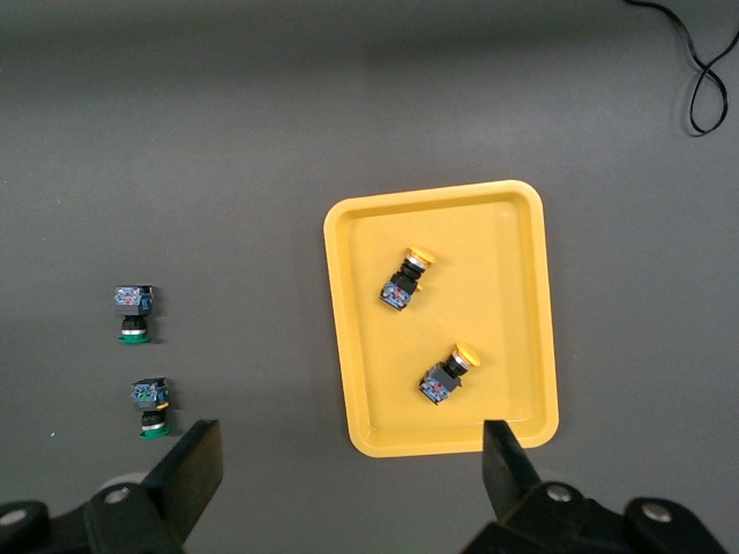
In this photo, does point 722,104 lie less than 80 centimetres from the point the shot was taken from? yes
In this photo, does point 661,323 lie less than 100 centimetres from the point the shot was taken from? yes
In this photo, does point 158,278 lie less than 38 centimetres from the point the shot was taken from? no
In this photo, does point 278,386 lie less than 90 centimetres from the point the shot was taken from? yes
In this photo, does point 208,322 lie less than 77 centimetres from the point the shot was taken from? yes
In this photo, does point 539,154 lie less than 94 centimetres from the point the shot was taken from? yes
